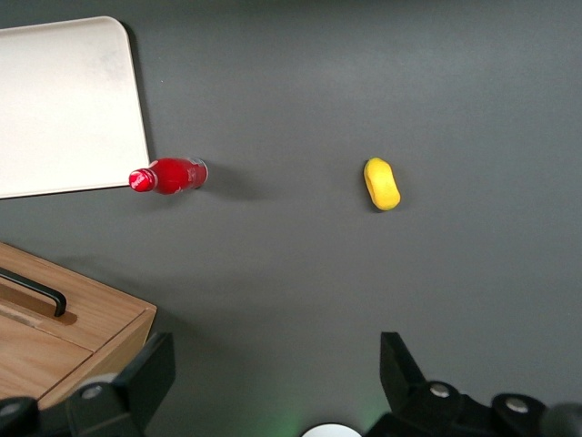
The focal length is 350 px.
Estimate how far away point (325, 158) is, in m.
0.585
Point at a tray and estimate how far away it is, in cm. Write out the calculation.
Pixel: (68, 104)
Endpoints: (58, 21), (76, 190)
Size in the image = √((76 − 58)² + (190 − 21)²) = 170 px
Actual size ≈ 27.5 cm
Distance from the camera = focal length × actual size / size in the image = 350 × 27.5 / 170 = 56.6 cm
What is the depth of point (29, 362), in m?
0.430
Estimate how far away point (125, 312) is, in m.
0.588
